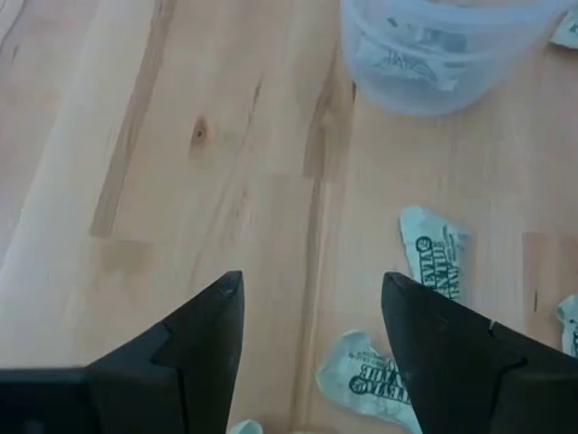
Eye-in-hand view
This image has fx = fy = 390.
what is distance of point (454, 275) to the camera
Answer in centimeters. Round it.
Somewhere near 18 cm.
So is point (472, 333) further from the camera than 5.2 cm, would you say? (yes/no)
Yes
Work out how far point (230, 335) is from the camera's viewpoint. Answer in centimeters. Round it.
That's 9 cm.
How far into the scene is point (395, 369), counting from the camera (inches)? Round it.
Around 7 in.
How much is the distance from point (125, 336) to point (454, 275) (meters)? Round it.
Roughly 0.16 m in a straight line.
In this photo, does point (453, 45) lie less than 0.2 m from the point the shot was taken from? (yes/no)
Yes
